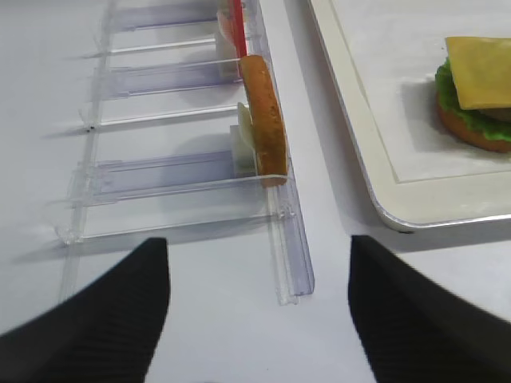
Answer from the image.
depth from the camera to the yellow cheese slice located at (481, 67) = 32.8 cm.
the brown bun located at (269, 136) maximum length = 8.8 cm.
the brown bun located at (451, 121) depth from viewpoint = 34.0 cm.
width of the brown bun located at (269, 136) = 1.9 cm.
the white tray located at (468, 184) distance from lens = 31.8 cm.
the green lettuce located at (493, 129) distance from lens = 32.1 cm.
